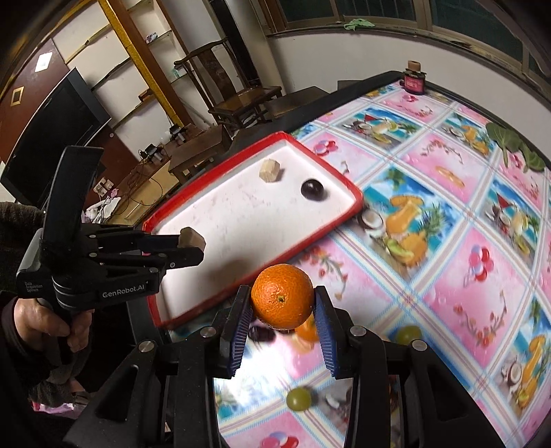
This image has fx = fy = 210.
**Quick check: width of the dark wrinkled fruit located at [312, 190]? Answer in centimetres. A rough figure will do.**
3cm

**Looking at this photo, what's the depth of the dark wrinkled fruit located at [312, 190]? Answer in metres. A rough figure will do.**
0.26m

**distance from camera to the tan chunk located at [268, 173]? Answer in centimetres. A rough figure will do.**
30cm

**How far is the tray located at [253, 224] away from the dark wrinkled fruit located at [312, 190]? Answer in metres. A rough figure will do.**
0.09m

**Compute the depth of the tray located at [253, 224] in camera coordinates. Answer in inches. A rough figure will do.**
11in

